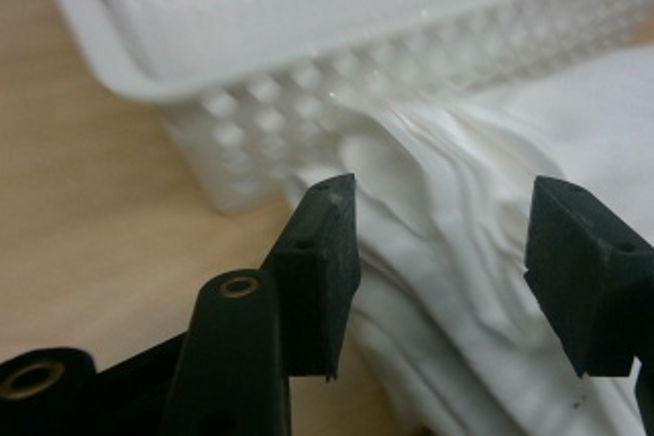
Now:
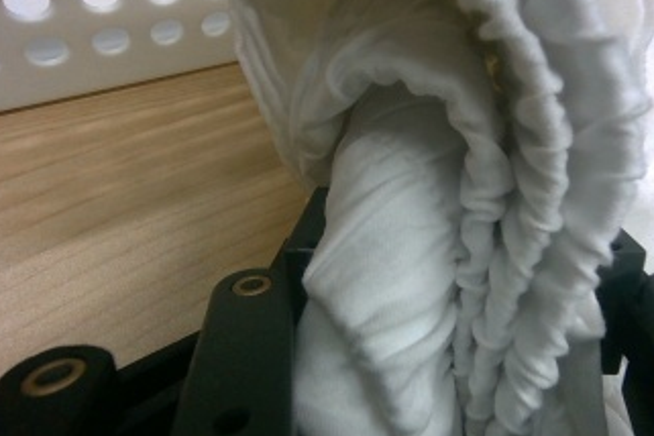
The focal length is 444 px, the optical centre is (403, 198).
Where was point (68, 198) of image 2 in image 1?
hidden
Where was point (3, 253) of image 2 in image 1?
hidden
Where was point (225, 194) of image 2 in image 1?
hidden
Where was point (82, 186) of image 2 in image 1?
hidden
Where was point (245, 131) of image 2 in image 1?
hidden
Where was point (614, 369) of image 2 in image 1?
on the gripper
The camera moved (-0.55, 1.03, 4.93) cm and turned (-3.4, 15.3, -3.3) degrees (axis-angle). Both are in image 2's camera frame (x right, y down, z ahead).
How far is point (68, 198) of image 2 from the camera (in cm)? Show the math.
In image 1: hidden, so can't triangulate
Estimated depth ≈ 12.1 cm
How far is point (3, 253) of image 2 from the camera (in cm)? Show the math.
In image 1: hidden, so can't triangulate
Estimated depth ≈ 10.9 cm
